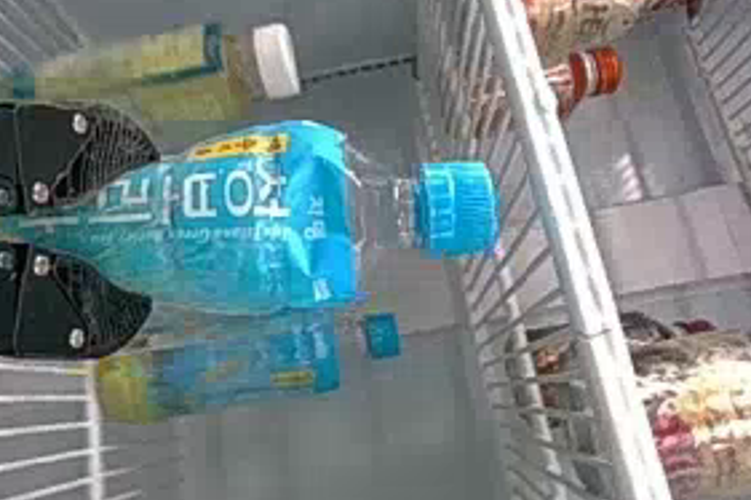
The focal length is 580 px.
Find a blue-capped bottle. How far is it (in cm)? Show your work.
Location: (249, 359)
Opposite edges: (97, 383), (398, 331)
Size in pixels = √((398 − 97)² + (383 − 331)²) = 305 px
Physical size ≈ 20.3 cm
Depth = focal length × physical size ÷ size in pixels = 580 × 20.3 ÷ 305 = 38.6 cm
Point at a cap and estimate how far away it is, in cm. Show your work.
Location: (273, 49)
Opposite edges: (269, 24), (283, 98)
Size in pixels = √((283 − 269)² + (98 − 24)²) = 75 px
Physical size ≈ 4.0 cm
Depth = focal length × physical size ÷ size in pixels = 580 × 4.0 ÷ 75 = 30.9 cm
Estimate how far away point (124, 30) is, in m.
0.49
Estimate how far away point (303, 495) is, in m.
0.53
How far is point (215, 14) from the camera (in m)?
0.49
